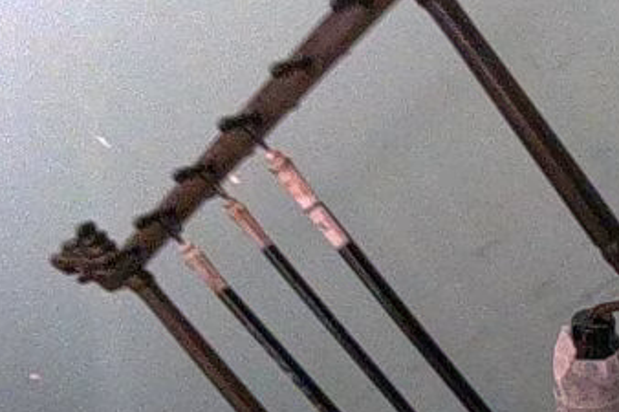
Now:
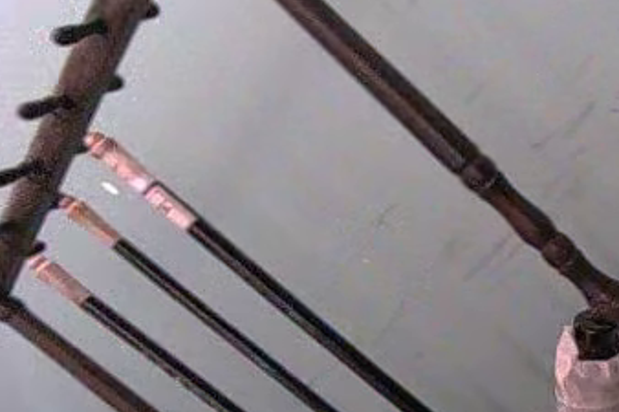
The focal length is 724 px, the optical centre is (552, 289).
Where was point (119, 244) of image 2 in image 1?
[269, 249]
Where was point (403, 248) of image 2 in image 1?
[497, 281]
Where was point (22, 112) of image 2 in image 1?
[220, 126]
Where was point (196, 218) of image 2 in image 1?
[349, 241]
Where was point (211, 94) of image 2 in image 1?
[350, 112]
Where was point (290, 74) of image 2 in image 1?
[429, 108]
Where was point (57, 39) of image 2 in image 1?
[271, 69]
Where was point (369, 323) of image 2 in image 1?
[447, 342]
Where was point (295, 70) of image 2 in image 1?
[435, 106]
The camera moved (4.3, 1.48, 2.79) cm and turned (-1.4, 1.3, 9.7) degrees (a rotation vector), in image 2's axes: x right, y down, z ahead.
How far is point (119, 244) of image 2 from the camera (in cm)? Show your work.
Match in image 1: (269, 249)
Lens distortion: small
Without the rotation = (269, 249) rotated by (1.4, -1.3, -9.7) degrees = (245, 281)
Parallax in x = 245 - 119 = 126 px
Pixels from centre = 245 - 552 = -307 px
Depth = (focal length × move right - pixels from centre × move ahead) / parallax = (724 × 4.3 - (-307) × 2.79) / 126 = (3113.2 - (-856.53)) / 126 = 3969.73 / 126 = 31.5 cm
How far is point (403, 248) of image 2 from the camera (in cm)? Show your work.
Match in image 1: (497, 281)
Lens distortion: small
Without the rotation = (497, 281) rotated by (1.4, -1.3, -9.7) degrees = (478, 274)
Parallax in x = 478 - 403 = 75 px
Pixels from centre = 478 - 552 = -74 px
Depth = (focal length × move right - pixels from centre × move ahead) / parallax = (724 × 4.3 - (-74) × 2.79) / 75 = (3113.2 - (-206.46)) / 75 = 3319.66 / 75 = 44.3 cm
